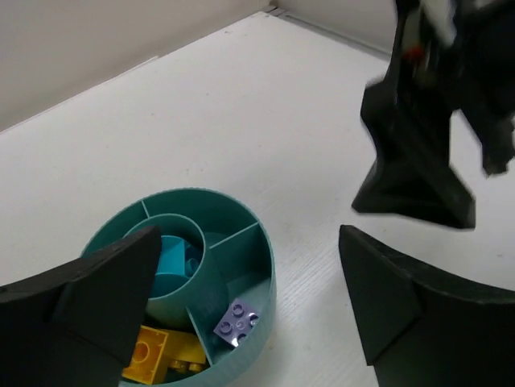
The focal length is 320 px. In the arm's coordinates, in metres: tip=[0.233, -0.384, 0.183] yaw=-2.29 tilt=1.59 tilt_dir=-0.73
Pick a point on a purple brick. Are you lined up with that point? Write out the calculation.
Purple brick: at (237, 322)
Where the gripper would land if lowered vertically: (264, 310)
Offset right in the image ≈ -0.021 m
Offset up in the image ≈ 0.000 m
Image right, in the arm's axes = (cos(yaw), sin(yaw)) = (cos(-2.29), sin(-2.29)) = (-0.659, -0.752)
Image up, in the arm's axes = (-sin(yaw), cos(yaw)) = (0.752, -0.659)
Move = offset right · image right + offset up · image up = -0.021 · (-0.659, -0.752) + 0.000 · (0.752, -0.659) = (0.014, 0.016) m
New position = tip + move = (0.233, -0.384) + (0.014, 0.016) = (0.247, -0.368) m
Distance to move = √(0.014² + 0.016²) = 0.021 m
Lined up (within 0.02 m)? 0.021 ≥ 0.02, so no
